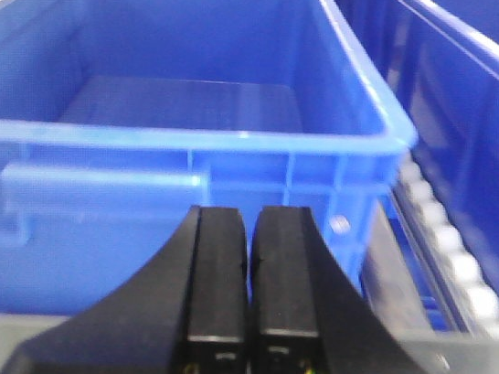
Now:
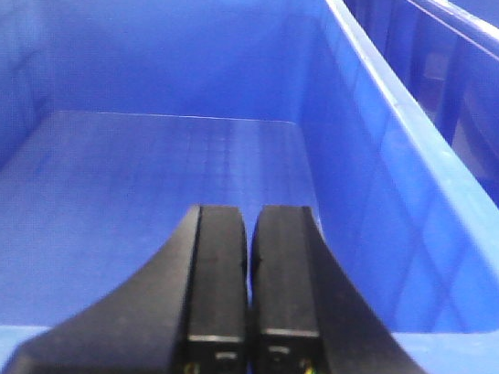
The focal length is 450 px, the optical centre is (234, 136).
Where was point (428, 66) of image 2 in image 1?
[394, 39]
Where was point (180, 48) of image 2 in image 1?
[196, 24]
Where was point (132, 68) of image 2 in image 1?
[157, 41]
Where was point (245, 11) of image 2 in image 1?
out of view
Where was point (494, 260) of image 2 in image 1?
[385, 121]
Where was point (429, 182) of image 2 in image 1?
[362, 93]
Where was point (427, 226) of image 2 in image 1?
[360, 119]
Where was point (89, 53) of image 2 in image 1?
[123, 28]
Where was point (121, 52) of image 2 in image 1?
[149, 28]
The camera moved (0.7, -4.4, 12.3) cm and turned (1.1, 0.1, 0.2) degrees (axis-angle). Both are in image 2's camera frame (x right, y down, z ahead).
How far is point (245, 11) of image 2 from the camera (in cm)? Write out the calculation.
Match in image 1: out of view, so can't triangulate
Estimated depth ≈ 47.5 cm
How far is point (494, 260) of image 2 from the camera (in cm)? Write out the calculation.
Match in image 1: (385, 121)
Lens distortion: small
Corrected for the turn = (385, 121) rotated by (-1.1, -0.1, -0.2) degrees = (384, 129)
Shift in y = 129 − 260 = -131 px
Pixels from centre = 129 − 136 = -7 px
Depth = (focal length × move down − pixels from centre × move ahead) / shift = (450 × (-4.4) − (-7) × 12.3) / (-131) = (-1980 − (-86.1)) / (-131) = -1893.9 / (-131) = 14.5 cm
